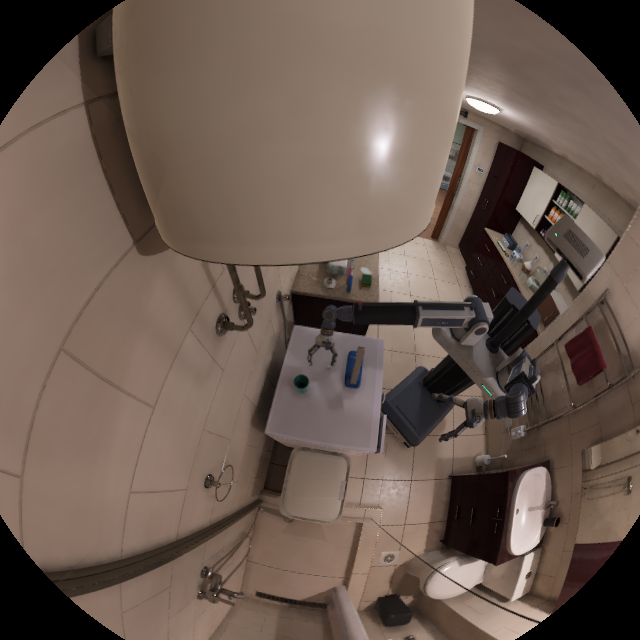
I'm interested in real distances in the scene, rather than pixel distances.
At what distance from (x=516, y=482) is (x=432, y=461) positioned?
0.833 meters

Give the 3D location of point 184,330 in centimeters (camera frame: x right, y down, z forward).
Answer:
(-30.8, 2.4, 45.0)

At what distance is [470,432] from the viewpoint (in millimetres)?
1596

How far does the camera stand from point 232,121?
0.090 metres

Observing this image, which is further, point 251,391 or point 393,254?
point 393,254

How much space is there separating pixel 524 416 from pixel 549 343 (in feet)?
1.982

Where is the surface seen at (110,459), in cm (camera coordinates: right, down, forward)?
(-36.3, 24.1, 21.4)

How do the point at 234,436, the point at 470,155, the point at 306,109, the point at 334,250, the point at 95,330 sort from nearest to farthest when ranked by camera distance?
the point at 306,109
the point at 334,250
the point at 95,330
the point at 234,436
the point at 470,155

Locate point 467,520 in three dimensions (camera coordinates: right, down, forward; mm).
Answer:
(1027, 1396, 878)

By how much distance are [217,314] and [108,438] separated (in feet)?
1.429

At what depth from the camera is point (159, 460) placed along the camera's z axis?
35.0cm

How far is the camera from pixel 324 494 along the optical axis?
913 mm

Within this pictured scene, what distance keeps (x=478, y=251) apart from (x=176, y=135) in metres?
3.360

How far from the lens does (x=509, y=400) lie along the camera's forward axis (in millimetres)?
424

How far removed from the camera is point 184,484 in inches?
17.02

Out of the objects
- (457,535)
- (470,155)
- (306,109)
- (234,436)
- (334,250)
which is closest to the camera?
(306,109)

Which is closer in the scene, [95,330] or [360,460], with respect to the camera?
[95,330]

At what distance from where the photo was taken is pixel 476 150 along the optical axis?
6.212ft

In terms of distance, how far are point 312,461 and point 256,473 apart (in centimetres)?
44.8

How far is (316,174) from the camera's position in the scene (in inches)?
4.98

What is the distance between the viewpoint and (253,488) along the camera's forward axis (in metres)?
1.104

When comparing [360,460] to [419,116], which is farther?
[360,460]

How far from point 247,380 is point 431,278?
272.0cm
